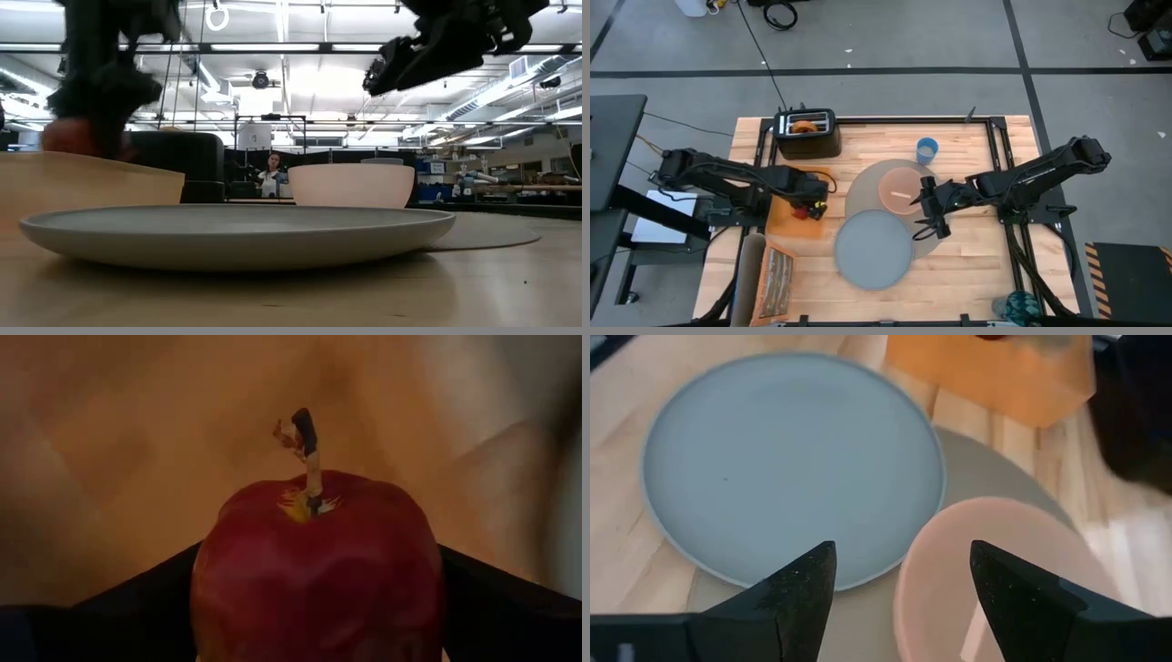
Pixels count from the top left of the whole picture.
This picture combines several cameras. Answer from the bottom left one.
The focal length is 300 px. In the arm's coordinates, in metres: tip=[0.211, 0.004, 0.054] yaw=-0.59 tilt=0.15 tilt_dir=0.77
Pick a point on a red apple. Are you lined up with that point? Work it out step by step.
Red apple: pixel (316, 573)
Where the gripper would land: (320, 552)
Gap right in the picture ≈ -0.006 m
Gap up in the picture ≈ 0.013 m, after correcting for the viewing angle (in raw pixels, the point is below the landing spot)
Picture right, in the arm's axes = (cos(yaw), sin(yaw)) = (cos(-0.59), sin(-0.59)) = (0.831, -0.556)
Picture up, in the arm's axes = (-sin(yaw), cos(yaw)) = (0.556, 0.831)
Move = gap right · picture right + gap up · picture up = -0.006 · (0.831, -0.556) + 0.013 · (0.556, 0.831) = (0.002, 0.014) m
New position = tip + move = (0.211, 0.004) + (0.002, 0.014) = (0.213, 0.018) m
Distance to move = √(0.002² + 0.014²) = 0.014 m
Lined up (within 0.02 m)? 0.014 < 0.02, so yes
